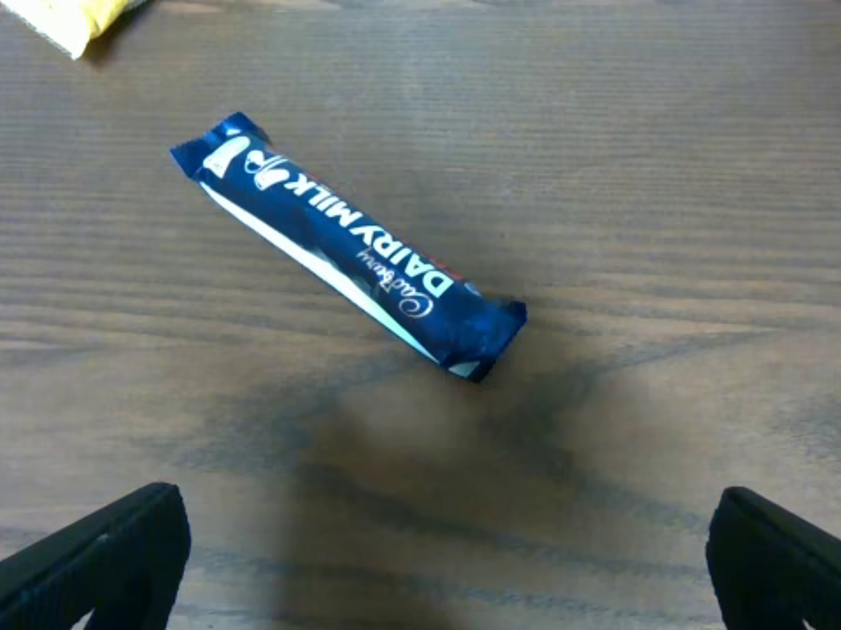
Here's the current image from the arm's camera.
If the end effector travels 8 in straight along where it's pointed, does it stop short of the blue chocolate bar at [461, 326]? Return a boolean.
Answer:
False
